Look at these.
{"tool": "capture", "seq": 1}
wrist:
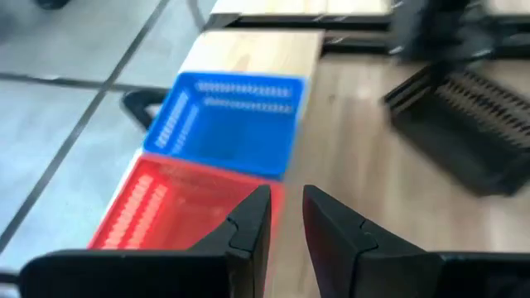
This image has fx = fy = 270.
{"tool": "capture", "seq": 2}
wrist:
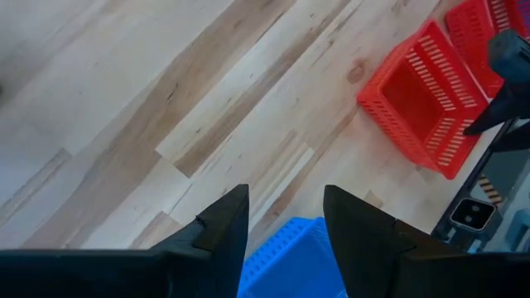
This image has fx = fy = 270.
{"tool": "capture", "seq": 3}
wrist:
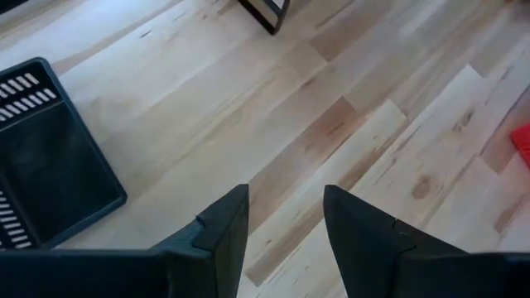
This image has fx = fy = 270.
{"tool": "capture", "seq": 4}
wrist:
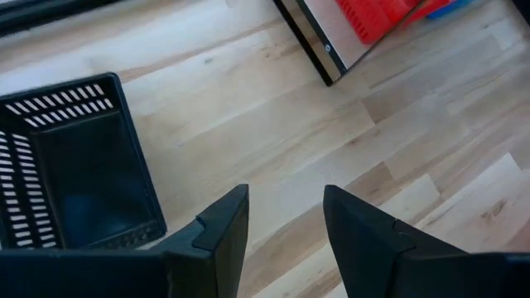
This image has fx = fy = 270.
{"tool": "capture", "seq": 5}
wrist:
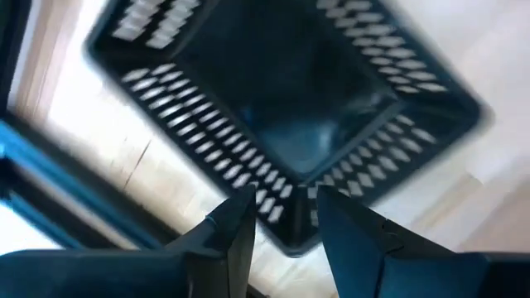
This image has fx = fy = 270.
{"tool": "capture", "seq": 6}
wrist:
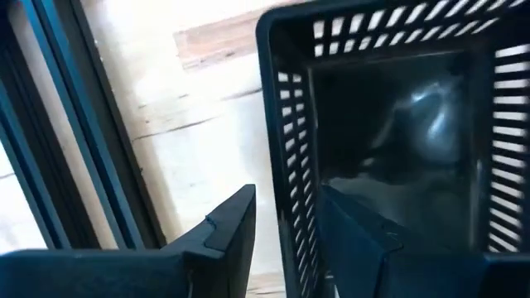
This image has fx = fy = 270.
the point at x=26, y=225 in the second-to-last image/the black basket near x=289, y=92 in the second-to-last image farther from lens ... the point at x=26, y=225 in the second-to-last image
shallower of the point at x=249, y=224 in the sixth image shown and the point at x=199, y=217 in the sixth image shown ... the point at x=249, y=224 in the sixth image shown
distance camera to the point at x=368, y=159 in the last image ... 14.9cm
